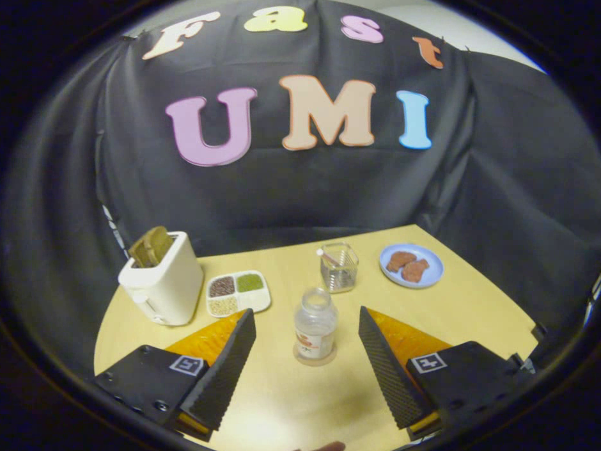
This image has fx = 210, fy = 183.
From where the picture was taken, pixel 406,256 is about 56.5 centimetres away.
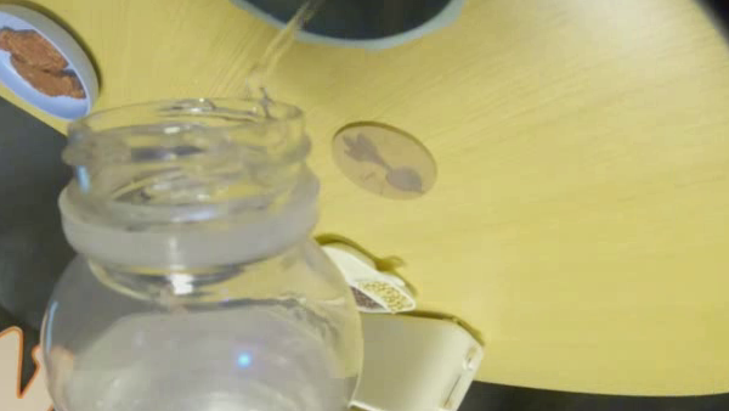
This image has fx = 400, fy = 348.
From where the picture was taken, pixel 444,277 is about 49.0 centimetres away.
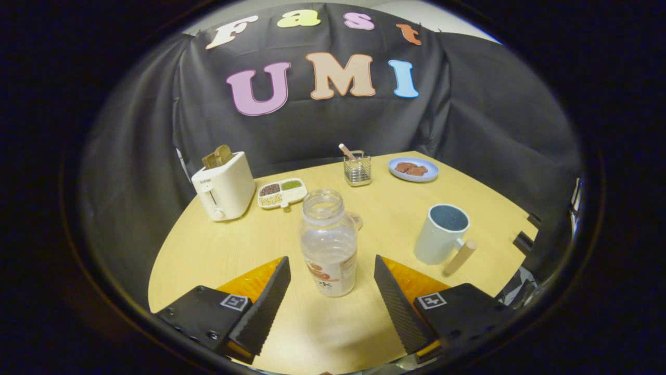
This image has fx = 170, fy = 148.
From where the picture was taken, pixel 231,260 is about 29.1 centimetres away.
